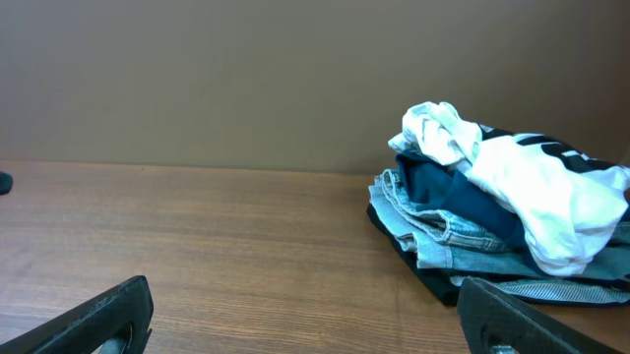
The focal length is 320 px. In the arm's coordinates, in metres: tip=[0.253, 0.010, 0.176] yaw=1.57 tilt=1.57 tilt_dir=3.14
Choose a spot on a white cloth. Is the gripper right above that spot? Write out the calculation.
White cloth: at (569, 205)
Spot straight below the gripper: below the picture
Gap right in the picture ≈ 0.234 m
Gap up in the picture ≈ 0.180 m
Picture right, in the arm's axes = (cos(yaw), sin(yaw)) = (cos(1.57), sin(1.57)) = (0.001, 1.000)
Picture up, in the arm's axes = (-sin(yaw), cos(yaw)) = (-1.000, 0.001)
Move = gap right · picture right + gap up · picture up = 0.234 · (0.001, 1.000) + 0.180 · (-1.000, 0.001) = (-0.180, 0.234) m
Target = tip + move = (0.253, 0.010) + (-0.180, 0.234) = (0.073, 0.244) m
Length of the move = √((-0.180)² + 0.234²) = 0.295 m
Lined up (within 0.02 m)? 0.295 ≥ 0.02, so no
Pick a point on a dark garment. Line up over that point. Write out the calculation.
Dark garment: at (438, 187)
Spot straight below the gripper: below the picture
Gap right in the picture ≈ 0.148 m
Gap up in the picture ≈ 0.262 m
Picture right, in the arm's axes = (cos(yaw), sin(yaw)) = (cos(1.57), sin(1.57)) = (0.001, 1.000)
Picture up, in the arm's axes = (-sin(yaw), cos(yaw)) = (-1.000, 0.001)
Move = gap right · picture right + gap up · picture up = 0.148 · (0.001, 1.000) + 0.262 · (-1.000, 0.001) = (-0.262, 0.148) m
Target = tip + move = (0.253, 0.010) + (-0.262, 0.148) = (-0.009, 0.158) m
Length of the move = √((-0.262)² + 0.148²) = 0.301 m
Already lined up (within 0.02 m)? 0.301 ≥ 0.02, so no
